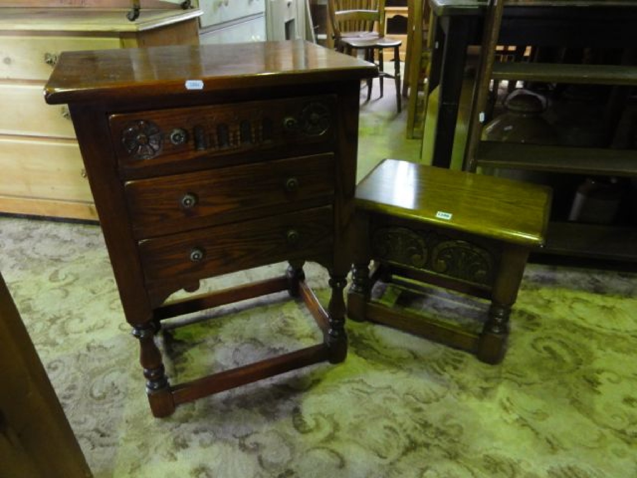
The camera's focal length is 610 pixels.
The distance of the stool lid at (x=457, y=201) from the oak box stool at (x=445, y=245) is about 0.4ft.
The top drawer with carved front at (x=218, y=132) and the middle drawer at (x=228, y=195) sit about 0.4ft from each other.
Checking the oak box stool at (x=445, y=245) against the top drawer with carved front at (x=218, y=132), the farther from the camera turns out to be the oak box stool.
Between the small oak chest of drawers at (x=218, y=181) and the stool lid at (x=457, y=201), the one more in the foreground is the small oak chest of drawers.
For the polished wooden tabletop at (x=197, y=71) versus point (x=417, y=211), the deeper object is point (x=417, y=211).
